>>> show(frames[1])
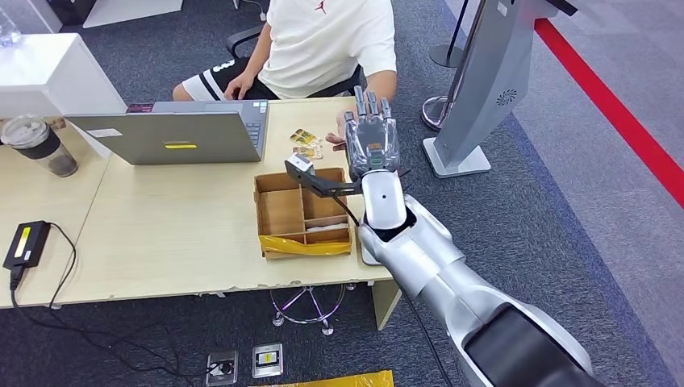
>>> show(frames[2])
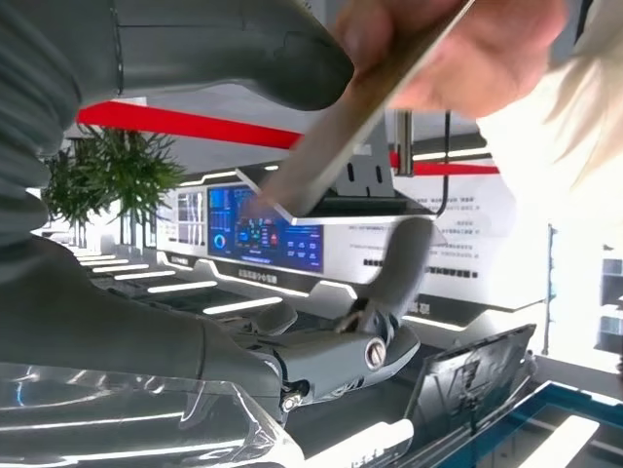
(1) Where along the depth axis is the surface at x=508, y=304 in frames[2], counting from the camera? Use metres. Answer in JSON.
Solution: {"estimate_m": 4.62}
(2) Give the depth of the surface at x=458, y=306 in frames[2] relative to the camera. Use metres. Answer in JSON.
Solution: {"estimate_m": 4.92}
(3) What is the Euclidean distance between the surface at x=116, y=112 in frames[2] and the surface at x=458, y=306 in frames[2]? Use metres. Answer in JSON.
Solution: {"estimate_m": 4.75}
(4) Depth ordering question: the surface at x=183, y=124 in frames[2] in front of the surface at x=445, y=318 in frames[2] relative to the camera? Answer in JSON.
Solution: {"estimate": true}
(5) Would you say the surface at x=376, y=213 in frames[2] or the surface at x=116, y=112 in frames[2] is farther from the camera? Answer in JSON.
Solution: {"estimate": "surface at x=376, y=213 in frames[2]"}
